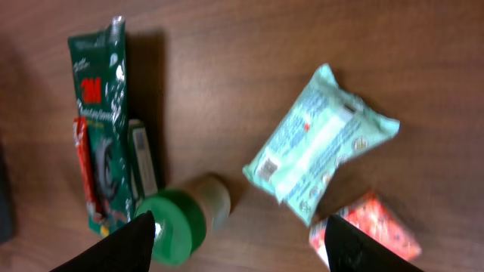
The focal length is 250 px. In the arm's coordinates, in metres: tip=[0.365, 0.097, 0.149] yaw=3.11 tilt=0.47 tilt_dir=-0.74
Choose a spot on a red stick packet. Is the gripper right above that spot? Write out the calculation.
Red stick packet: at (93, 205)
Going straight down, the gripper lands at: (294, 156)
Gap right in the picture ≈ -0.275 m
Gap up in the picture ≈ -0.096 m
Picture right, in the arm's axes = (cos(yaw), sin(yaw)) = (cos(3.11), sin(3.11)) = (-1.000, 0.032)
Picture up, in the arm's axes = (-sin(yaw), cos(yaw)) = (-0.032, -1.000)
Move = gap right · picture right + gap up · picture up = -0.275 · (-1.000, 0.032) + (-0.096) · (-0.032, -1.000) = (0.278, 0.087) m
New position = tip + move = (0.365, 0.097) + (0.278, 0.087) = (0.643, 0.184) m
Length of the move = √(0.278² + 0.087²) = 0.291 m
Lined up (within 0.02 m)? 0.291 ≥ 0.02, so no
